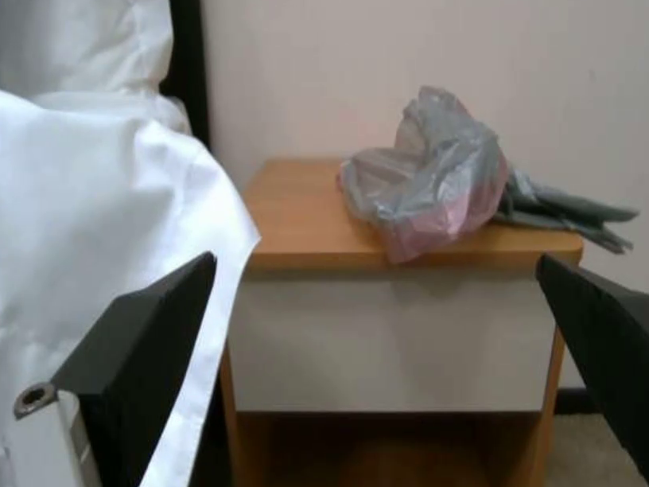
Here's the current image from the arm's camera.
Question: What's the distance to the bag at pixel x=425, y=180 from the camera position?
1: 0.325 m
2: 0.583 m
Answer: 1: 0.325 m

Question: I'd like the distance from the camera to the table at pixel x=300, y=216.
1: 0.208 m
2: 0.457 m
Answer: 2: 0.457 m

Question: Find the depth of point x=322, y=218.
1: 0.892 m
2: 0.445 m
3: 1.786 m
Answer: 2: 0.445 m

